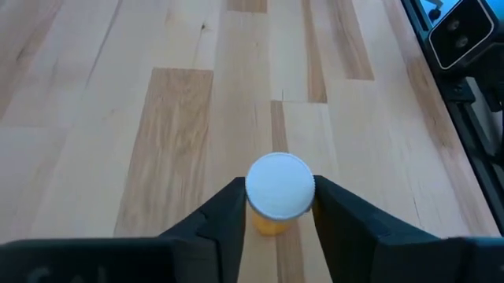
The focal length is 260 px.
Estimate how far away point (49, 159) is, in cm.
15.6
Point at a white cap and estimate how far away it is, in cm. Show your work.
Location: (280, 185)
Edges: (246, 186), (314, 186)
Size in pixels = 314 - 246 = 68 px
Real size ~ 2.5 cm
Distance from the camera = focal length * real size / size in pixels = 260 * 2.5 / 68 = 9.6 cm
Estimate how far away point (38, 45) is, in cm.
19.6
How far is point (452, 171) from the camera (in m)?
0.175
